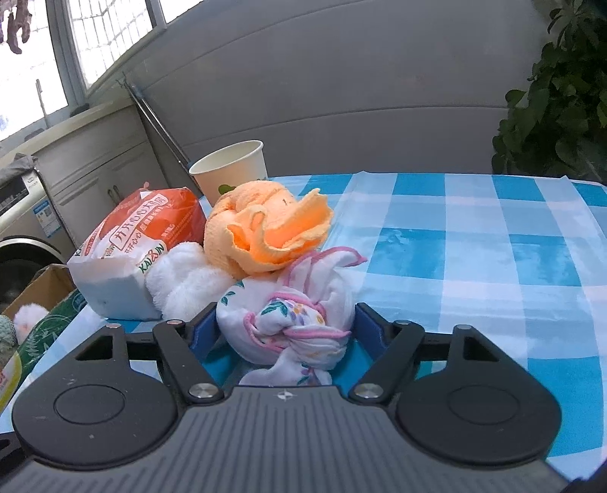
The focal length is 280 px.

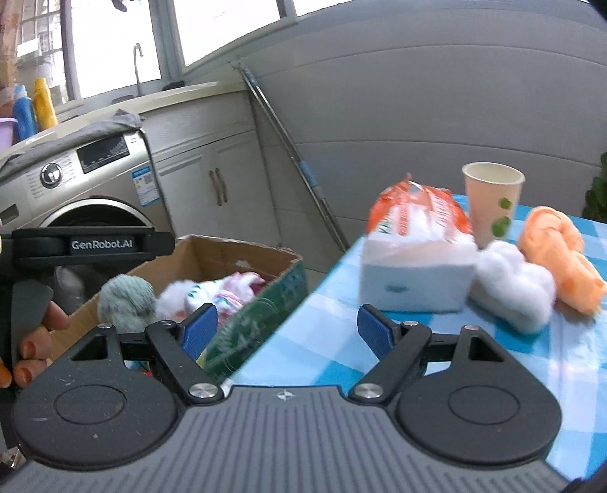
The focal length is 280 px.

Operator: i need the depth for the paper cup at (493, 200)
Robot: Approximately 229 millimetres.
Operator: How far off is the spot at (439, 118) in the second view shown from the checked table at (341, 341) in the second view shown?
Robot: ~733 millimetres
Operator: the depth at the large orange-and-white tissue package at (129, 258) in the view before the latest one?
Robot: It's 182 millimetres away.
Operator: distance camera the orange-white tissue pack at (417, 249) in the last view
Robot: The depth is 205 millimetres.
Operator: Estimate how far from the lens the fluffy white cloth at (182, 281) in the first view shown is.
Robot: 168 millimetres.
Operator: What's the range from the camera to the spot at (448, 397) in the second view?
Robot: It's roughly 49 millimetres from the lens.
